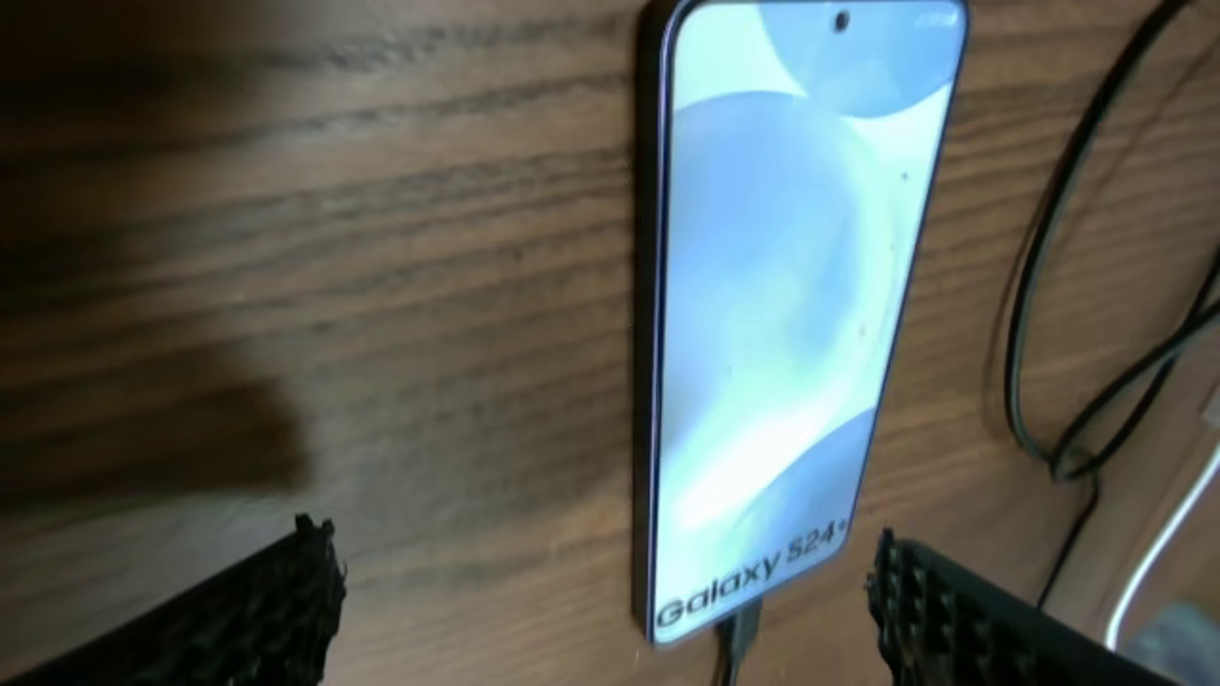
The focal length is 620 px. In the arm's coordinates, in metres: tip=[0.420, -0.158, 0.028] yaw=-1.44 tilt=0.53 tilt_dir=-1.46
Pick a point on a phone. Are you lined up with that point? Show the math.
Phone: pixel (793, 88)
Going straight down, the gripper lands at: (514, 440)
Offset right in the image ≈ 0.054 m
Offset up in the image ≈ 0.065 m
Image right, in the arm's axes = (cos(yaw), sin(yaw)) = (cos(-1.44), sin(-1.44)) = (0.130, -0.991)
Image up, in the arm's axes = (-sin(yaw), cos(yaw)) = (0.991, 0.130)
Move = offset right · image right + offset up · image up = 0.054 · (0.130, -0.991) + 0.065 · (0.991, 0.130) = (0.071, -0.045) m
Target = tip + move = (0.420, -0.158) + (0.071, -0.045) = (0.491, -0.203) m
Length of the move = √(0.071² + (-0.045)²) = 0.084 m
Lined up (within 0.02 m)? 0.084 ≥ 0.02, so no
